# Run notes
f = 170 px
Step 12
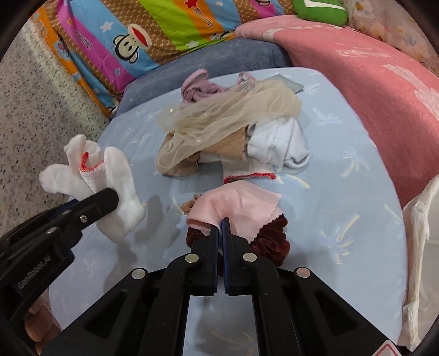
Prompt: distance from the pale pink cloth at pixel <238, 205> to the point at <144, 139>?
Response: 266 mm.

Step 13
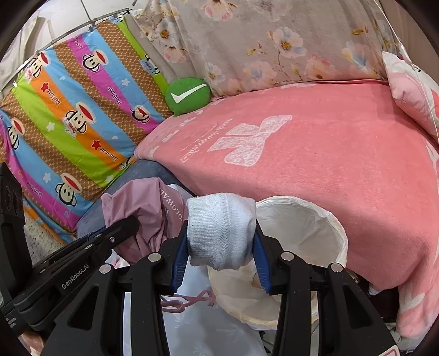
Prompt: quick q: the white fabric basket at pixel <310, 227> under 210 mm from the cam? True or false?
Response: False.

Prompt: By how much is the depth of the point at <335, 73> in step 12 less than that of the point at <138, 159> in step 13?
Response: 811 mm.

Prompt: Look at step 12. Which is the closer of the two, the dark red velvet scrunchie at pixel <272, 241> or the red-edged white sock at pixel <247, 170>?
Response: The dark red velvet scrunchie.

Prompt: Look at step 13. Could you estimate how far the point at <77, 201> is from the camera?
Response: 817 mm.

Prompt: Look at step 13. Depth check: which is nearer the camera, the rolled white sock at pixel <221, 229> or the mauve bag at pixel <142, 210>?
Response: The rolled white sock.

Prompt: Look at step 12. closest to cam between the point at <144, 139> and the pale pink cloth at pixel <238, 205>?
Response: The pale pink cloth at pixel <238, 205>.

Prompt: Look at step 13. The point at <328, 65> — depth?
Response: 502 mm.

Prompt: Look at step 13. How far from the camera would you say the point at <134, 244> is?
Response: 144 mm.

